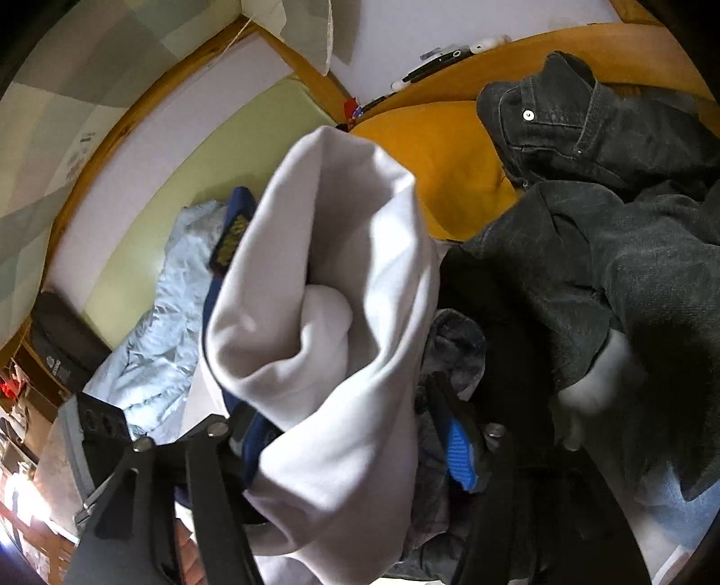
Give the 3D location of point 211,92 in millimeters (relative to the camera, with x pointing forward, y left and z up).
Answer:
(704, 553, 806)

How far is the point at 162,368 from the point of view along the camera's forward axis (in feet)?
2.24

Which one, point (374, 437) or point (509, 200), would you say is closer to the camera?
point (374, 437)

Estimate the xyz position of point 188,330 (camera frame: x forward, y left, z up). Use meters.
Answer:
(0.645, 0.457, -0.071)

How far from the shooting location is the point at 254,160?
0.87 meters

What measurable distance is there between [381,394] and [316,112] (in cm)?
110.3

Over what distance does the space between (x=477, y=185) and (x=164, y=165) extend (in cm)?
107.3

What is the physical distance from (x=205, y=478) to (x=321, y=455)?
0.119ft

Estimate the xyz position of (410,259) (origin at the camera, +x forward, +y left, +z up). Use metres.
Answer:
(0.095, -0.019, 0.016)

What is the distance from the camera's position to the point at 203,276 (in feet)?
2.01

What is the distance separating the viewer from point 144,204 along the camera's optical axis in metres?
0.79

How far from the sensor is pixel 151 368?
70.3 centimetres

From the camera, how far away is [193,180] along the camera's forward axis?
0.83 metres

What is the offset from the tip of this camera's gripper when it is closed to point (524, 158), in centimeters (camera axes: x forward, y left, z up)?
(6.8, -15.4, 17.2)

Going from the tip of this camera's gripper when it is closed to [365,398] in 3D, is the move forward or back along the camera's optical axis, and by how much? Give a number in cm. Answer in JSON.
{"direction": "back", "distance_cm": 5.0}

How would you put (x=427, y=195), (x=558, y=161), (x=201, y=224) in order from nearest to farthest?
(x=558, y=161)
(x=427, y=195)
(x=201, y=224)

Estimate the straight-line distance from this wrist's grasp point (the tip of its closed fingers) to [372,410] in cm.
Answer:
5.0

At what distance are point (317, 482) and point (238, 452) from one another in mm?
26

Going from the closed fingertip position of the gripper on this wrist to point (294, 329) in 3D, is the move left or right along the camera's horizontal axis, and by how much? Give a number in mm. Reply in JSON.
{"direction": "left", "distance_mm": 24}

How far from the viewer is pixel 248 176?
0.89 metres

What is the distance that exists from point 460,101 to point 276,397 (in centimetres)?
41.6

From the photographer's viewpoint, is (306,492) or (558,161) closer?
(306,492)

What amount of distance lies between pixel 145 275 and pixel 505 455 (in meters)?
1.25

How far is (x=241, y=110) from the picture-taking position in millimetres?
777

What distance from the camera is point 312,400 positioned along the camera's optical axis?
0.298ft

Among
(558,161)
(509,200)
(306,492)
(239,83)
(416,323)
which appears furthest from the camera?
(239,83)

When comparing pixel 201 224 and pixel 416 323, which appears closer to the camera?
pixel 416 323
